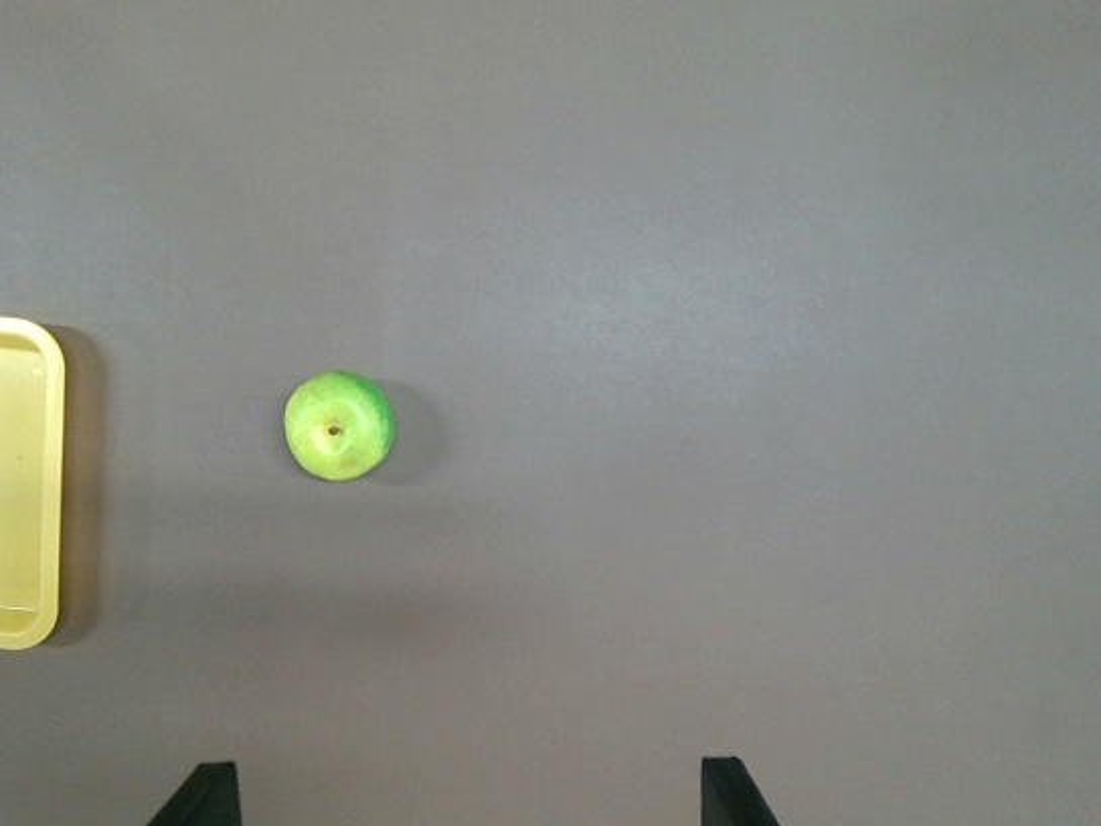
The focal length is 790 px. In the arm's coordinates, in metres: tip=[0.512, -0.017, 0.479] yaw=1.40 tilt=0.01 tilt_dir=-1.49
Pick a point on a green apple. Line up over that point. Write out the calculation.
Green apple: at (341, 424)
Going straight down, the gripper lands at: (509, 492)
Offset right in the image ≈ -0.121 m
Offset up in the image ≈ 0.059 m
Image right, in the arm's axes = (cos(yaw), sin(yaw)) = (cos(1.40), sin(1.40)) = (0.170, 0.985)
Image up, in the arm's axes = (-sin(yaw), cos(yaw)) = (-0.985, 0.170)
Move = offset right × image right + offset up × image up = -0.121 × (0.170, 0.985) + 0.059 × (-0.985, 0.170) = (-0.079, -0.109) m
Target = tip + move = (0.512, -0.017) + (-0.079, -0.109) = (0.433, -0.126) m
Distance to move = √((-0.079)² + (-0.109)²) = 0.135 m
Lined up to begin with (within 0.02 m)? 0.135 ≥ 0.02, so no
